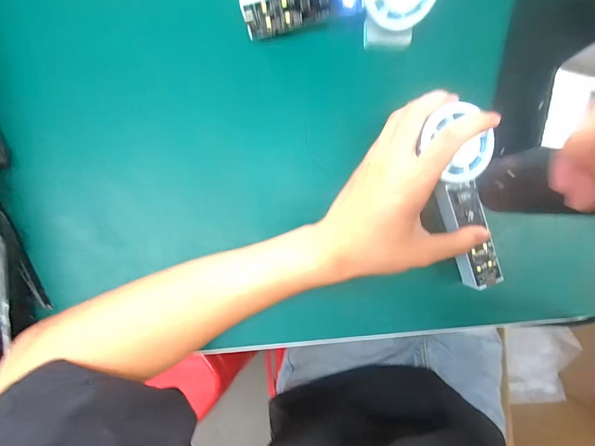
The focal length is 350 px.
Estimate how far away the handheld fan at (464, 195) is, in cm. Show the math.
Edges: (458, 99), (469, 287)
Physical size ≈ 15.4 cm
Size in the image = √((469 - 458)² + (287 - 99)²) = 188 px
Distance = focal length × physical size / size in the image = 350 × 15.4 / 188 = 28.7 cm
